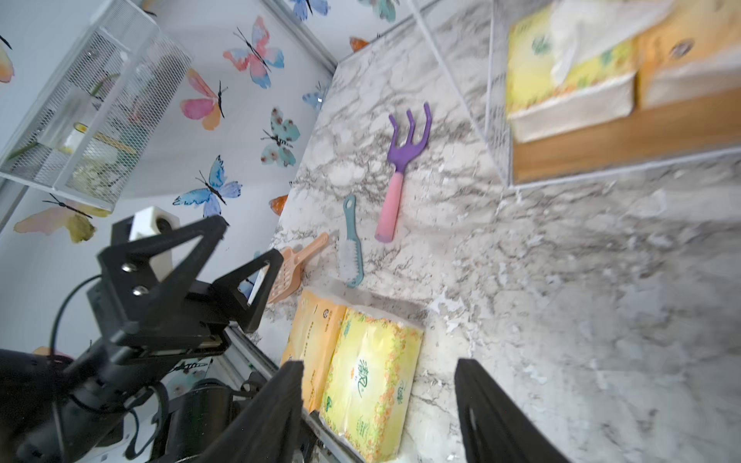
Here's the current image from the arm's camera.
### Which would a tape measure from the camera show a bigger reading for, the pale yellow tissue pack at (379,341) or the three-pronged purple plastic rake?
The three-pronged purple plastic rake

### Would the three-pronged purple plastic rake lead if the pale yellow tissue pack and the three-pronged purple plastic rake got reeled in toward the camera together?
No

